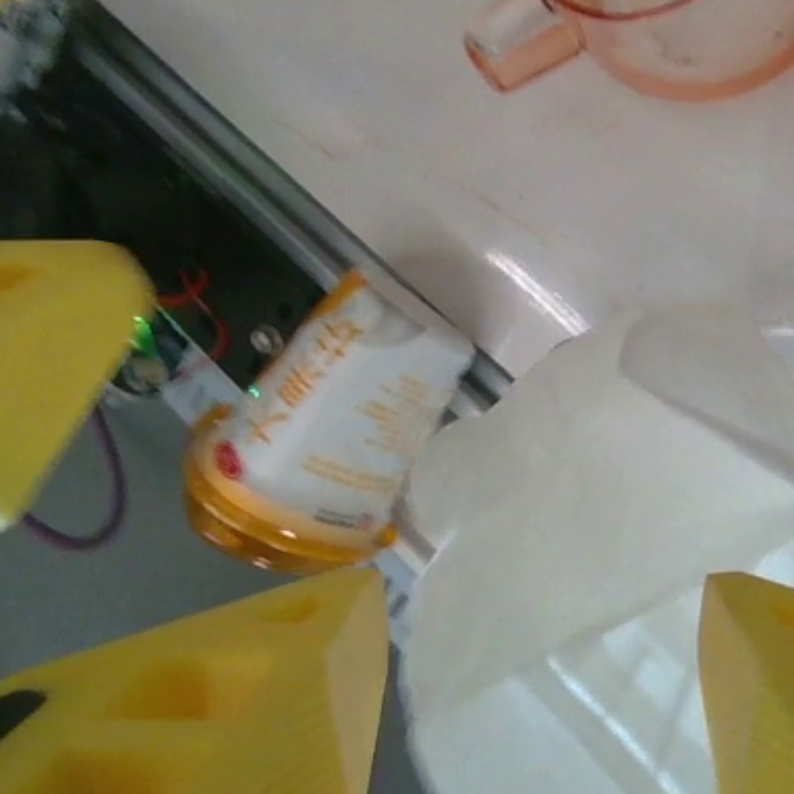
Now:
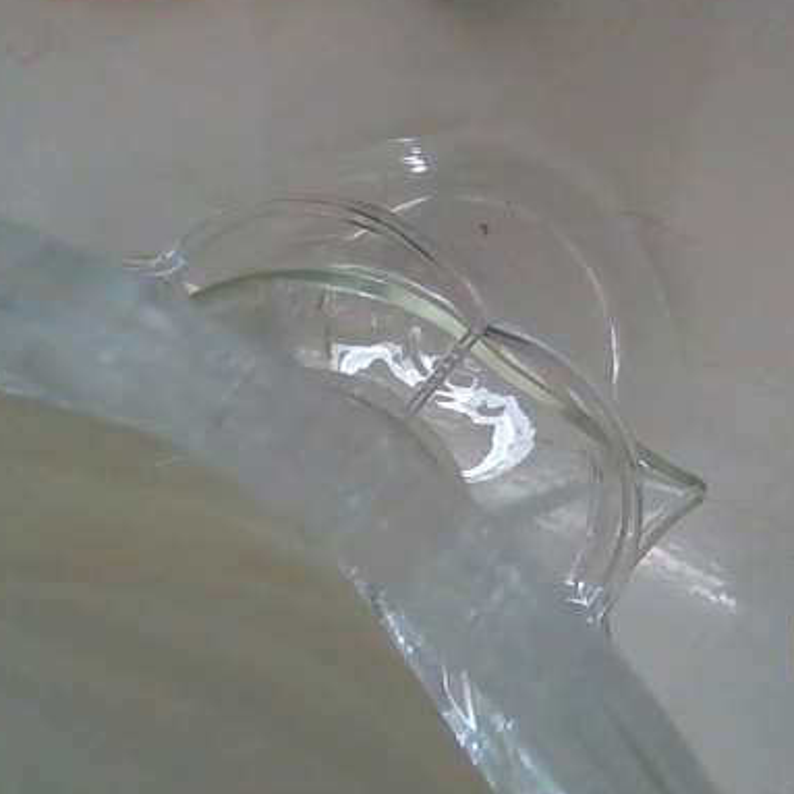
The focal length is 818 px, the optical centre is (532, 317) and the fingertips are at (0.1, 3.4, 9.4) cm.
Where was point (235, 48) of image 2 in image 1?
[749, 149]
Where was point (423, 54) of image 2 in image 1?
out of view
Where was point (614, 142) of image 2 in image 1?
out of view
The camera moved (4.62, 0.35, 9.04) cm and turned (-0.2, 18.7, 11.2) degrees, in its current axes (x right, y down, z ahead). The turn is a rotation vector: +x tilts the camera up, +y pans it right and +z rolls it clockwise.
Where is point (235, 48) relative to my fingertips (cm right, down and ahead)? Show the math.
Match in image 1: (749, 149)
Lens distortion: small
Without the rotation = (749, 149) rotated by (0.2, -18.7, -11.2) degrees = (443, 138)
Disparity in x = 443 - 235 = 208 px
Pixels from centre = 443 - 532 = -89 px
Depth = (focal length × move right - pixels from centre × move ahead) / disparity = (818 × 4.62 - (-89) × 9.04) / 208 = (3779.16 - (-804.56)) / 208 = 4583.72 / 208 = 22.0 cm
Right of the camera = (x - centre x) × depth / focal length = (235 - 532) × 22.0 / 818 = -8.0 cm
Down from the camera = (y - centre y) × depth / focal length = (48 - 317) × 22.0 / 818 = -7.2 cm
From the fingertips = (right, down, depth) - fingertips = (-8.0, -7.2, 22.0) - (0.1, 3.4, 9.4) = (-8.1, -10.6, 12.6) cm
Would the fingertips close on that exact spot? no
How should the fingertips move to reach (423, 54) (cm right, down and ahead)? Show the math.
Match in image 1: out of view, so can't triangulate
Depth by eye ≈ 20.9 cm
Right of the camera = (x - centre x) × depth / focal length = (423 - 532) × 20.9 / 818 = -2.8 cm
Down from the camera = (y - centre y) × depth / focal length = (54 - 317) × 20.9 / 818 = -6.7 cm
From the fingertips = (right, down, depth) - fingertips = (-2.8, -6.7, 20.9) - (0.1, 3.4, 9.4) = (-2.9, -10.1, 11.5) cm
Would the fingertips close on that exact spot? no
